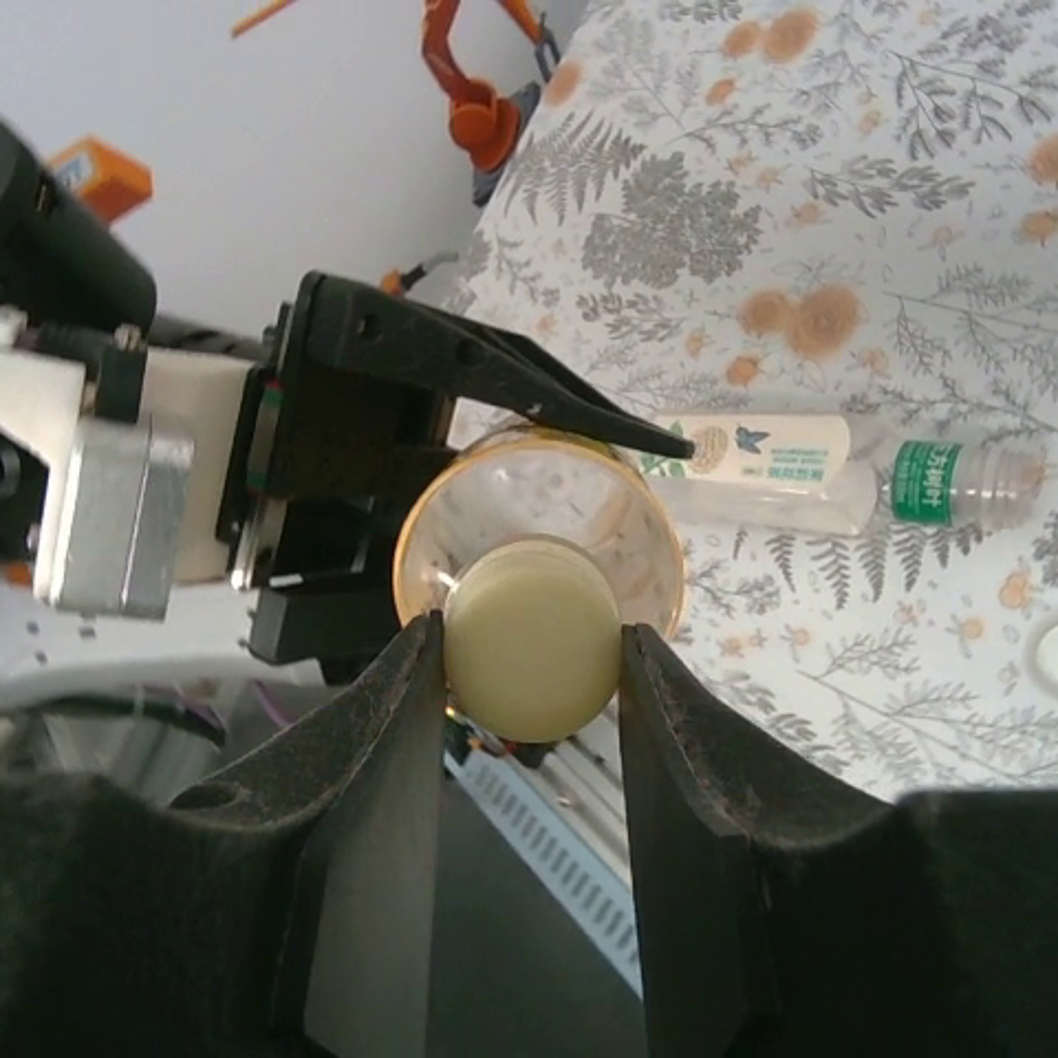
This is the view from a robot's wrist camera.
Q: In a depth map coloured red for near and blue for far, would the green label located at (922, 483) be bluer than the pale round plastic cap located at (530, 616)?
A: Yes.
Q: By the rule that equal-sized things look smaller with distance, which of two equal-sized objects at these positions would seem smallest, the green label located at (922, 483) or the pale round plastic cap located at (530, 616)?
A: The green label.
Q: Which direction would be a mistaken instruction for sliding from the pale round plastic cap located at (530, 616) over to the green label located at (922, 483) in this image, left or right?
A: Left.
